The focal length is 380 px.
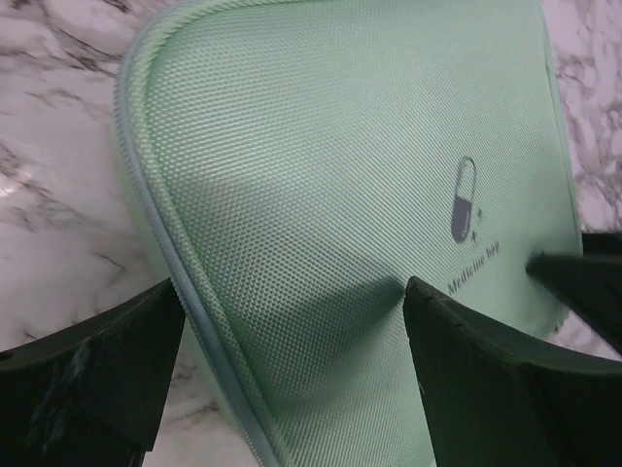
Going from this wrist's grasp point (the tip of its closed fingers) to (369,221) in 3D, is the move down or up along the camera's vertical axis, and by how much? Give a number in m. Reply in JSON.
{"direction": "up", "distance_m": 0.025}

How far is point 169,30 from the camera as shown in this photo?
0.345 feet

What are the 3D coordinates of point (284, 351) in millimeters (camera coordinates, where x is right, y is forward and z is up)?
(-10, 127, -38)

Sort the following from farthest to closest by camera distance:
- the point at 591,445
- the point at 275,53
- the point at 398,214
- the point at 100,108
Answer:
the point at 100,108 > the point at 398,214 > the point at 275,53 > the point at 591,445

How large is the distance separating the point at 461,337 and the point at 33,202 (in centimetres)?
18.0

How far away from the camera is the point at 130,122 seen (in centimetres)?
9.9

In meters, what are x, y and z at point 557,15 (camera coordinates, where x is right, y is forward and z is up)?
(0.273, 0.422, 0.249)

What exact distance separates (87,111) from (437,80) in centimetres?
16.3

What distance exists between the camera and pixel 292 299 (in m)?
0.13

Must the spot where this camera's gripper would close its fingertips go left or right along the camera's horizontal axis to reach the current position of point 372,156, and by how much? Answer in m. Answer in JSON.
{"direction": "right", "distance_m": 0.029}

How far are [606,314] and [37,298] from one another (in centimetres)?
28.4

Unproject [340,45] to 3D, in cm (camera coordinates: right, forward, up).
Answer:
(1.0, 14.3, 7.3)

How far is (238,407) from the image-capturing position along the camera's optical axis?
0.12 m

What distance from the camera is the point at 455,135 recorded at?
0.18 metres

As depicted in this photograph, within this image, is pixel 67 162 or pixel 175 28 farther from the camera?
pixel 67 162

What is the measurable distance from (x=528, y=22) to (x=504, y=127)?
3.00 inches

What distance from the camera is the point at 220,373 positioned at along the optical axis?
115mm

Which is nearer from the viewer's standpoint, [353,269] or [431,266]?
[353,269]

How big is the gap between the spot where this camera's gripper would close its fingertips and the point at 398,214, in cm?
5.0

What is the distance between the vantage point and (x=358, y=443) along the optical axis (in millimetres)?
151

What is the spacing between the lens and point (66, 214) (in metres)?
0.17

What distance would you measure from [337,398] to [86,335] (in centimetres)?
9.1

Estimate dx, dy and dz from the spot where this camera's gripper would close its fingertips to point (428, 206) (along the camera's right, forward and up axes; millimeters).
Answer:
(56, 14, 32)

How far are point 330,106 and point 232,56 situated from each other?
0.127ft

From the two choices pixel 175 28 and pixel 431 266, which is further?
pixel 431 266

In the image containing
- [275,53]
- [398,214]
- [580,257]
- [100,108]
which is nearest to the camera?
[275,53]

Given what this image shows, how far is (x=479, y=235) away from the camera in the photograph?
18.9 cm
